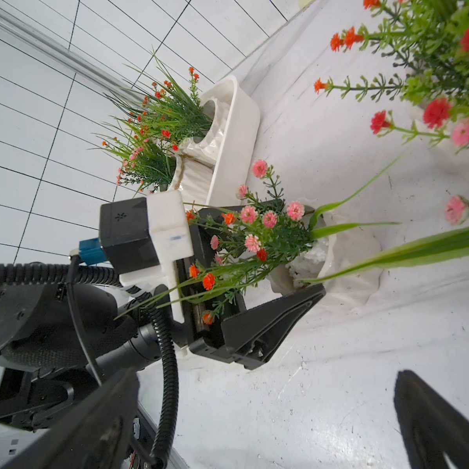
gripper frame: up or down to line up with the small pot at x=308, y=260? down
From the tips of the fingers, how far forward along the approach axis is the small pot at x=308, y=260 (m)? 0.123
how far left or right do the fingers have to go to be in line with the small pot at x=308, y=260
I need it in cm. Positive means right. 3.4
